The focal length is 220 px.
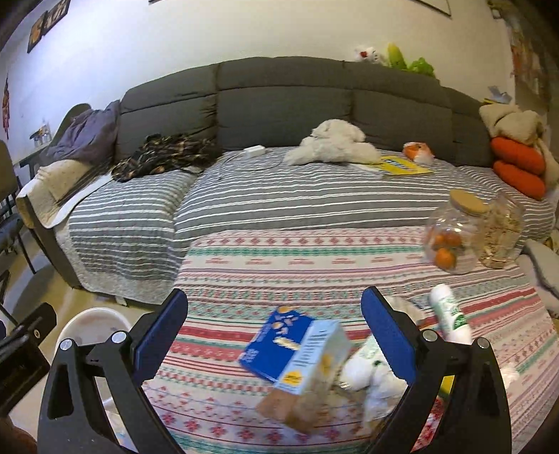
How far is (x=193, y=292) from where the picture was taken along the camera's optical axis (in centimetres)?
31.0

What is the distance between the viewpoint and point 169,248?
453 mm

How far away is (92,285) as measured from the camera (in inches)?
22.27

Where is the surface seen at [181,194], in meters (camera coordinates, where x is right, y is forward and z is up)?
(-0.267, 0.555, 0.091)

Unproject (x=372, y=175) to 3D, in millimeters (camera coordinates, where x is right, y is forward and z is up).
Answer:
(238, 516, 132)

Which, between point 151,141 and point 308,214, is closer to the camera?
point 308,214

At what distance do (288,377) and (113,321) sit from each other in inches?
13.06

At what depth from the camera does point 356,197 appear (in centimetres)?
44.7

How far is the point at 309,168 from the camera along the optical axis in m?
0.584

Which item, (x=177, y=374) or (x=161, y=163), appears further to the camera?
(x=161, y=163)

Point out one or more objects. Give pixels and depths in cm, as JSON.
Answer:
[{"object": "white tube", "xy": [450, 315], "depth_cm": 20.7}, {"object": "blue cracker box", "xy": [294, 345], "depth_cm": 21.6}, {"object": "grey sofa", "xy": [315, 102], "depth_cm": 80.1}, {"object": "white plush toy", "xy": [333, 145], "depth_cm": 58.2}]

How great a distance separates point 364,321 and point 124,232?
55.1 centimetres

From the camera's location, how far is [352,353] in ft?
0.690

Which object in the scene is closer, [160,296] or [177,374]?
[177,374]

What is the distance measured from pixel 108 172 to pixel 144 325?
1.019 meters

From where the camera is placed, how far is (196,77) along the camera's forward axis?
797 mm

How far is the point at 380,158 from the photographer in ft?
1.971

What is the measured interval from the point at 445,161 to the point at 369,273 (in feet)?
3.067
